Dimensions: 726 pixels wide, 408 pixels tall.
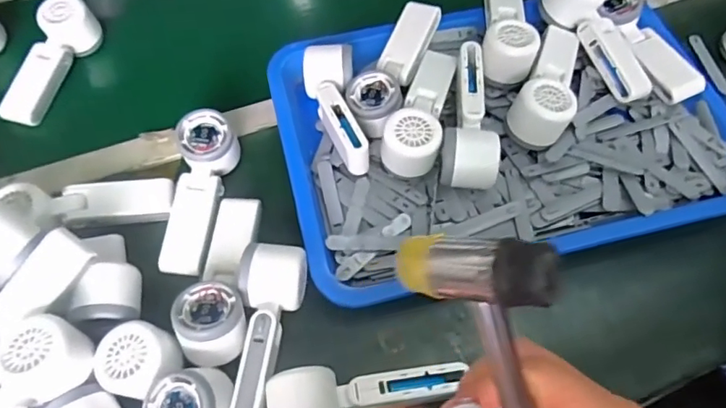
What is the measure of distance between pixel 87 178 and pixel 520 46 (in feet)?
1.613

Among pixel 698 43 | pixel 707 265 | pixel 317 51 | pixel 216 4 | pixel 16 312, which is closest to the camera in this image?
pixel 16 312

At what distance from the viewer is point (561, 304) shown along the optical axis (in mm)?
497

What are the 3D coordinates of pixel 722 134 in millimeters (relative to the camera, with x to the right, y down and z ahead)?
(385, -75, 569)

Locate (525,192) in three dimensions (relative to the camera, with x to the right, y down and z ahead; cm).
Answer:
(16.6, -1.2, 54.3)

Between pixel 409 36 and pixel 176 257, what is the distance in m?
0.346

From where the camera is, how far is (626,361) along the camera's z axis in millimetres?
472

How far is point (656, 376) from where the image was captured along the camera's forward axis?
472 millimetres

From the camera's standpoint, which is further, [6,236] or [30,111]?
[30,111]

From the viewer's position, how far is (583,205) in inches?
20.94

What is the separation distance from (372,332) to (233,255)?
14.9 cm

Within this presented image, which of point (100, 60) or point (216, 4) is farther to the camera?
point (216, 4)

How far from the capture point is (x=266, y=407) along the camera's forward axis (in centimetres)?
43.0

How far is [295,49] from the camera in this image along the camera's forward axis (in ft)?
2.037

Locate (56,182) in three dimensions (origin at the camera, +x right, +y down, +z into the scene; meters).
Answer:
(-0.335, -0.023, 0.579)

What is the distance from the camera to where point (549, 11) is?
2.041ft

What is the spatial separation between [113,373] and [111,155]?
0.885ft

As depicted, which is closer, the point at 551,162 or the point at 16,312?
the point at 16,312

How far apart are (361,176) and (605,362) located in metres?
0.287

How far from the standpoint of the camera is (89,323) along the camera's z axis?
46.3 cm

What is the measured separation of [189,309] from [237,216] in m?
0.115

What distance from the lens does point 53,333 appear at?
1.340 ft

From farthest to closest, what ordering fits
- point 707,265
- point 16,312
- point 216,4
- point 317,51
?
1. point 216,4
2. point 317,51
3. point 707,265
4. point 16,312
